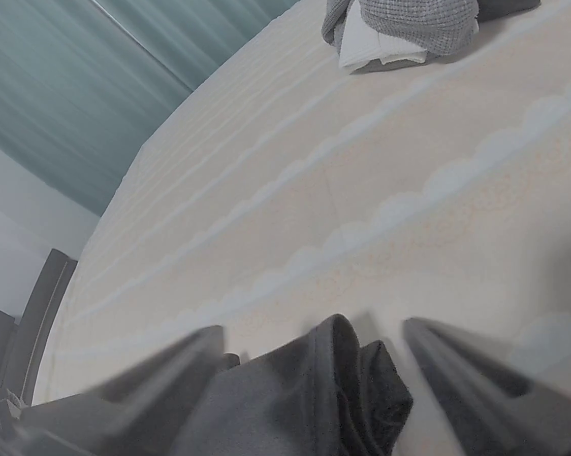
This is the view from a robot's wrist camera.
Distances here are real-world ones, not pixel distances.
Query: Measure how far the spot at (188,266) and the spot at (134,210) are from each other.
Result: 0.369 metres
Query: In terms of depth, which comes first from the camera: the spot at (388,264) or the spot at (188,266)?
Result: The spot at (388,264)
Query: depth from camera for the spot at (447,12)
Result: 0.099 metres
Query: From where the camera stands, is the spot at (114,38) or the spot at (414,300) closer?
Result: The spot at (414,300)
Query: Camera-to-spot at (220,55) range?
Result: 1.165 metres
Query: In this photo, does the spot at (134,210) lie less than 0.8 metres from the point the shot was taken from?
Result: Yep
